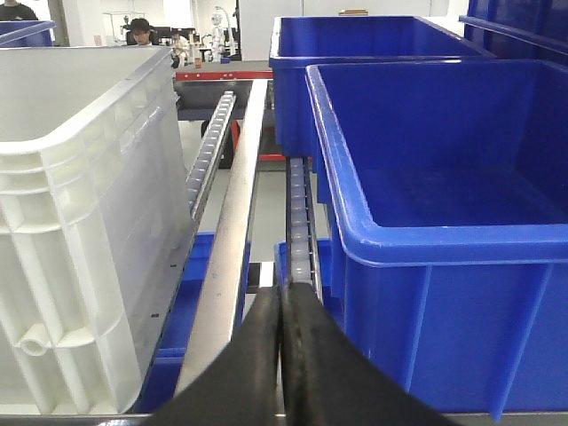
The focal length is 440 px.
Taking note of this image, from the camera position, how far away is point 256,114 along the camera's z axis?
843 mm

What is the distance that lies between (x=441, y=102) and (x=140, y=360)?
52.9 centimetres

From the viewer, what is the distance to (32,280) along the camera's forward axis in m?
0.254

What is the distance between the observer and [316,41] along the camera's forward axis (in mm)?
995

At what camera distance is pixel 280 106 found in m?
0.719

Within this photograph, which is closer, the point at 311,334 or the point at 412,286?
the point at 311,334

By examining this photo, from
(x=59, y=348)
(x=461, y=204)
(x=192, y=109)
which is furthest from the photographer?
(x=192, y=109)

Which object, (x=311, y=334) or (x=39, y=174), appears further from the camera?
(x=39, y=174)

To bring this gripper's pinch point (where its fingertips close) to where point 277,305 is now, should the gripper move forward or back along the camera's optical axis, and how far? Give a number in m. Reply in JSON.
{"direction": "back", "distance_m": 0.021}

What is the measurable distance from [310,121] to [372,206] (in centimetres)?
19.9

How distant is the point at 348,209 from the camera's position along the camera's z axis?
25.9 cm

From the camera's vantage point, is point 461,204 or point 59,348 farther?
point 461,204

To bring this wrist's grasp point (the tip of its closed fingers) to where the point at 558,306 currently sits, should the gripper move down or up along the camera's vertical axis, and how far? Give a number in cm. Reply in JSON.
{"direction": "down", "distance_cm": 3.3}

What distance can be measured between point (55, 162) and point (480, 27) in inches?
31.66

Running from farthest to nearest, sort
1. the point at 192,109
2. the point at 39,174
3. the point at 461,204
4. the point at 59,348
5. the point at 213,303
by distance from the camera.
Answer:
the point at 192,109 → the point at 461,204 → the point at 213,303 → the point at 59,348 → the point at 39,174

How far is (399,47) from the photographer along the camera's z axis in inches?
38.92

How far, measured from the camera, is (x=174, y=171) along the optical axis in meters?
0.478

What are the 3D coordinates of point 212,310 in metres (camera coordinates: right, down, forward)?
(-0.060, 0.095, 0.375)

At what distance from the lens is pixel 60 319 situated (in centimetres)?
27.8

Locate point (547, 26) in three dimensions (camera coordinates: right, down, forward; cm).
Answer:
(37.0, -24.2, 62.0)

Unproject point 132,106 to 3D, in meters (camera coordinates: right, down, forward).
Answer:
(-0.113, -0.069, 0.333)

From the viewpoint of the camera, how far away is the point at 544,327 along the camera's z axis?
266mm

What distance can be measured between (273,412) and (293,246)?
0.455m

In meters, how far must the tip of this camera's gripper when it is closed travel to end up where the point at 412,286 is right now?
0.151

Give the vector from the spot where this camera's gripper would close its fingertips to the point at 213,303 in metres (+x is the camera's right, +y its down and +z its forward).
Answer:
(-0.060, 0.061, 0.261)

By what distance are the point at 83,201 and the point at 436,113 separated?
0.545 metres

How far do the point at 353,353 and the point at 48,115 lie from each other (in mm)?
488
